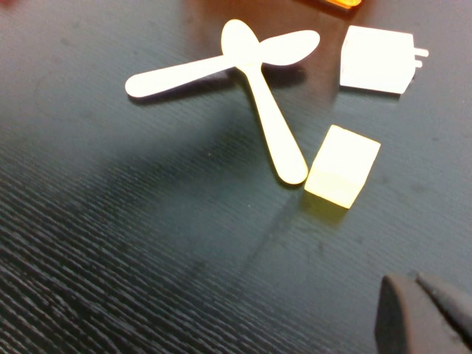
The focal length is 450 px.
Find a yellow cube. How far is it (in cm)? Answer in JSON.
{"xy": [344, 158], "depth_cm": 29.6}
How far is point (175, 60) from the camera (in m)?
0.382
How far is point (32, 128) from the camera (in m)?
0.338
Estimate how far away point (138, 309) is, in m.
0.276
